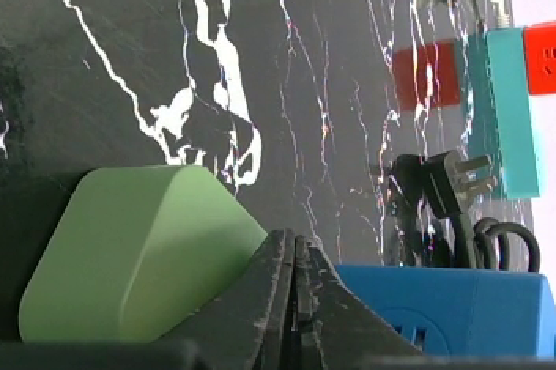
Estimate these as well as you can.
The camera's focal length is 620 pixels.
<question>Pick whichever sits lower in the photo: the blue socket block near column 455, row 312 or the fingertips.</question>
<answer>The blue socket block near column 455, row 312 is lower in the photo.</answer>
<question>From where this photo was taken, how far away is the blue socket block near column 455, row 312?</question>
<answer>About 5.7in from the camera.</answer>
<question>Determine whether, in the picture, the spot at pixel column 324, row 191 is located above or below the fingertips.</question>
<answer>The spot at pixel column 324, row 191 appears above the fingertips in the picture.</answer>
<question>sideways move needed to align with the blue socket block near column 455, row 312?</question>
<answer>About 1.5in to the right, I think.</answer>
